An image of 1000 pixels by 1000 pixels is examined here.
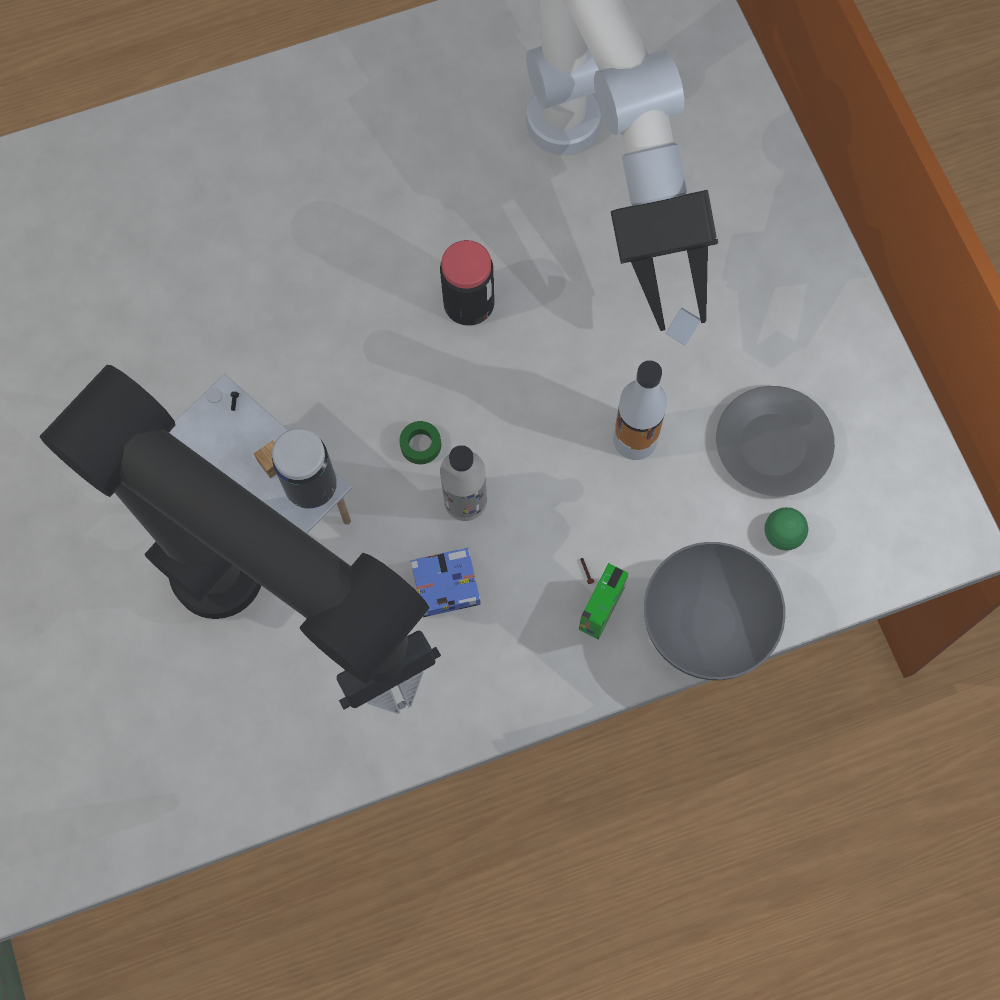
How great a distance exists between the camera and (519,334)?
2073 mm

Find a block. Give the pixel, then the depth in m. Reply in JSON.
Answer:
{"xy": [683, 326], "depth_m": 1.912}

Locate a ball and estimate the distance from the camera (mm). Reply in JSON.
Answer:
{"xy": [786, 528], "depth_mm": 1922}

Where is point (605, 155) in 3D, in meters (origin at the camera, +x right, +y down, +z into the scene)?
(0.154, -0.502, 2.163)

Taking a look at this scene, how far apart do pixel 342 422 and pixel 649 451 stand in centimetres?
42.0

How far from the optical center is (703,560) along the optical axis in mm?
1927

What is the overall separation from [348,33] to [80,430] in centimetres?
101.7

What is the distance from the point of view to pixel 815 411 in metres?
2.014

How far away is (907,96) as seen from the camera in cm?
306.3

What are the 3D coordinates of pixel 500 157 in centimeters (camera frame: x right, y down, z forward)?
(0.1, -49.9, 216.3)

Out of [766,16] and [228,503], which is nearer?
[228,503]

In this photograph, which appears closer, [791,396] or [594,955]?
[791,396]

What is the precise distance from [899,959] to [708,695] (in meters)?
0.547

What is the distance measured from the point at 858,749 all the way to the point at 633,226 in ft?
3.915

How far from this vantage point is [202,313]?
2088 mm

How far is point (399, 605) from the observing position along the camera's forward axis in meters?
1.489

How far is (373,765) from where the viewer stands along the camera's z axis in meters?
1.885

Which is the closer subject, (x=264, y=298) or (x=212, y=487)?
(x=212, y=487)

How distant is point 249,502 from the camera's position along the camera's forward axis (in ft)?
4.901
